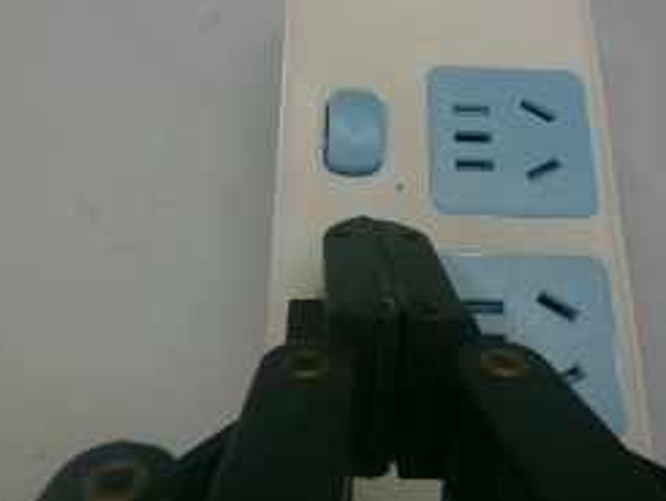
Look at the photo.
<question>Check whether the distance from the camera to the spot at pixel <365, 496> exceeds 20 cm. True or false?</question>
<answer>False</answer>
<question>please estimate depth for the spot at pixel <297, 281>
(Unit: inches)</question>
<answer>4.1 in</answer>
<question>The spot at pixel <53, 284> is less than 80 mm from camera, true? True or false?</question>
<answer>False</answer>
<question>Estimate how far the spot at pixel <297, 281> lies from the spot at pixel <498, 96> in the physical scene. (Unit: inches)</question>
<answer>2.4 in</answer>
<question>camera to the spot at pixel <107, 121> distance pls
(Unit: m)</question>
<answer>0.152 m</answer>
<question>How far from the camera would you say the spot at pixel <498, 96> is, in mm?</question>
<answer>126 mm</answer>
